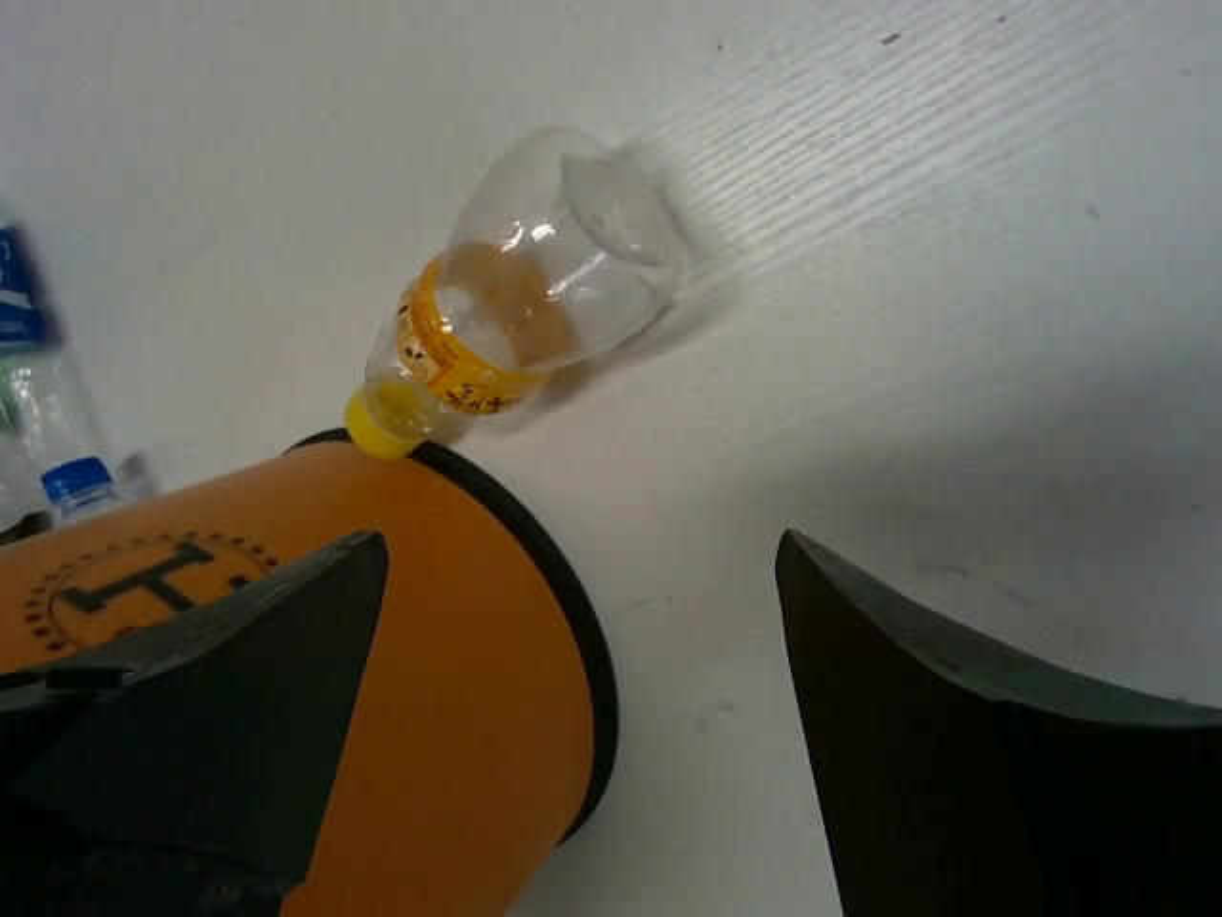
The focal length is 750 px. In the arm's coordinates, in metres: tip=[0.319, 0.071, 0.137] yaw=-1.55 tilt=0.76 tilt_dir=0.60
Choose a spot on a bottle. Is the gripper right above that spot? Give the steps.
Bottle: pixel (562, 258)
Where the gripper would land: (766, 430)
Gap right in the picture ≈ -0.060 m
Gap up in the picture ≈ 0.056 m
Picture right, in the arm's axes = (cos(yaw), sin(yaw)) = (cos(-1.55), sin(-1.55)) = (0.021, -1.000)
Picture up, in the arm's axes = (-sin(yaw), cos(yaw)) = (1.000, 0.021)
Move = gap right · picture right + gap up · picture up = -0.060 · (0.021, -1.000) + 0.056 · (1.000, 0.021) = (0.055, 0.061) m
Goal = tip + move = (0.319, 0.071) + (0.055, 0.061) = (0.374, 0.132) m
Length of the move = √(0.055² + 0.061²) = 0.082 m
Lined up (within 0.02 m)? 0.082 ≥ 0.02, so no
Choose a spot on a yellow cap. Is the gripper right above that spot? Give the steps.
Yellow cap: pixel (375, 440)
Where the gripper would land: (766, 430)
Gap right in the picture ≈ -0.150 m
Gap up in the picture ≈ -0.014 m
Picture right, in the arm's axes = (cos(yaw), sin(yaw)) = (cos(-1.55), sin(-1.55)) = (0.021, -1.000)
Picture up, in the arm's axes = (-sin(yaw), cos(yaw)) = (1.000, 0.021)
Move = gap right · picture right + gap up · picture up = -0.150 · (0.021, -1.000) + (-0.014) · (1.000, 0.021) = (-0.017, 0.150) m
Goal = tip + move = (0.319, 0.071) + (-0.017, 0.150) = (0.302, 0.221) m
Length of the move = √((-0.017)² + 0.150²) = 0.151 m
Lined up (within 0.02 m)? 0.151 ≥ 0.02, so no
